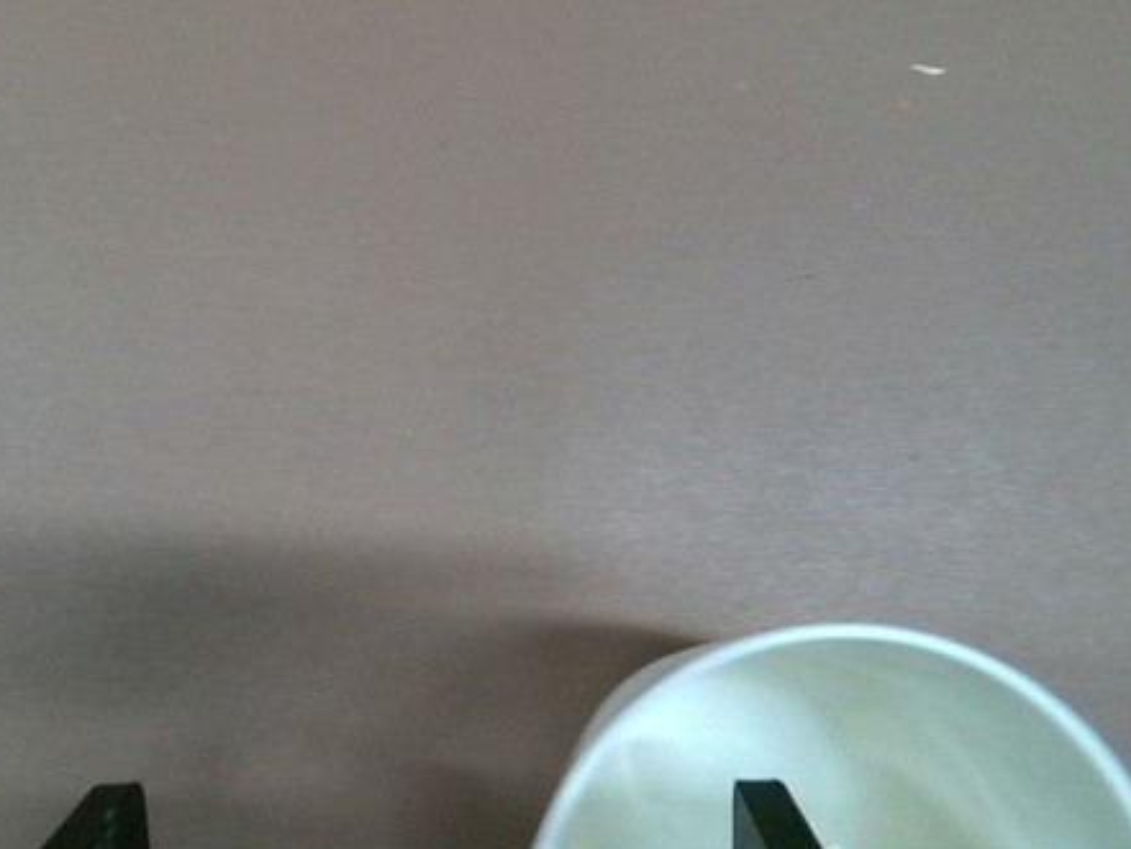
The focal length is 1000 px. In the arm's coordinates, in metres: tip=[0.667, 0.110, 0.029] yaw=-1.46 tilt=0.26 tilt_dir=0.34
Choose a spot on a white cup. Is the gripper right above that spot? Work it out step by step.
White cup: at (950, 786)
Going straight down, the gripper lands at: (458, 757)
Gap right in the image ~ 0.090 m
Gap up in the image ~ -0.003 m
Image right, in the arm's axes = (cos(yaw), sin(yaw)) = (cos(-1.46), sin(-1.46)) = (0.111, -0.994)
Image up, in the arm's axes = (-sin(yaw), cos(yaw)) = (0.994, 0.111)
Move = gap right * image right + gap up * image up = 0.090 * (0.111, -0.994) + (-0.003) * (0.994, 0.111) = (0.007, -0.090) m
Goal = tip + move = (0.667, 0.110) + (0.007, -0.090) = (0.674, 0.020) m
Distance to move = sqrt(0.007**2 + (-0.090)**2) = 0.090 m
Lined up (within 0.02 m)? 0.090 >= 0.02, so no
